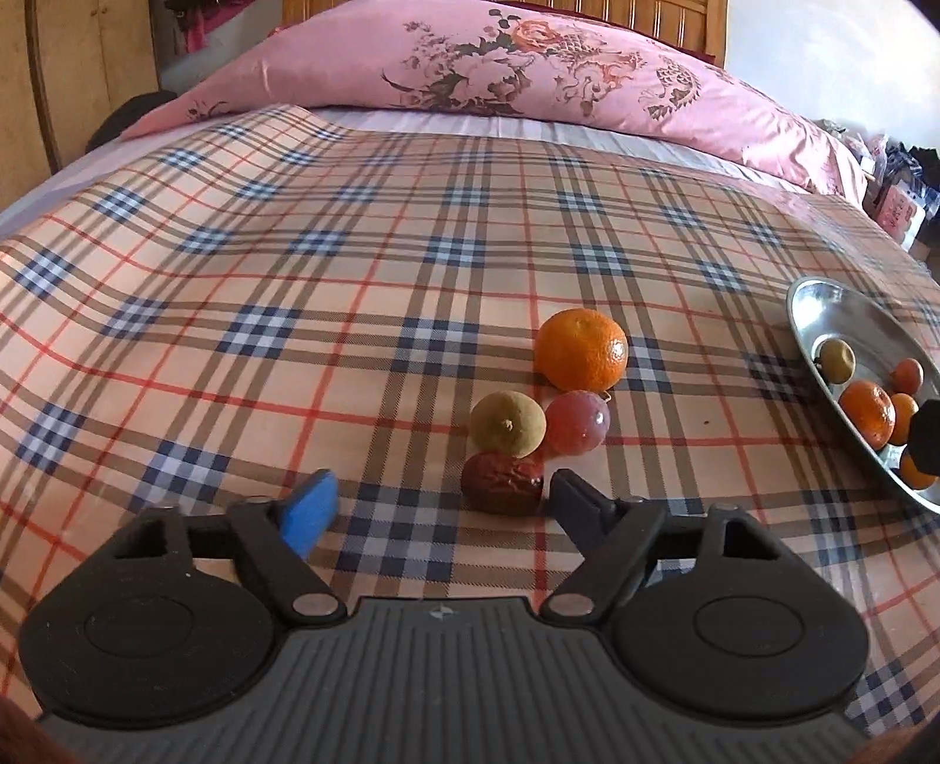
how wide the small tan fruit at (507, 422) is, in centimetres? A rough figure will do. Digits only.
3
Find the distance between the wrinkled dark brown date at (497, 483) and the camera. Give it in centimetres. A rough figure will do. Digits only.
15
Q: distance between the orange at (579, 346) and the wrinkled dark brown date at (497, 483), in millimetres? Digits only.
71
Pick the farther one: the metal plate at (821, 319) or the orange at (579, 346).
metal plate
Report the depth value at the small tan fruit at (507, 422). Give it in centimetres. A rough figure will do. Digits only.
16
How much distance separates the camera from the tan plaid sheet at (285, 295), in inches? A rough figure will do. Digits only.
10
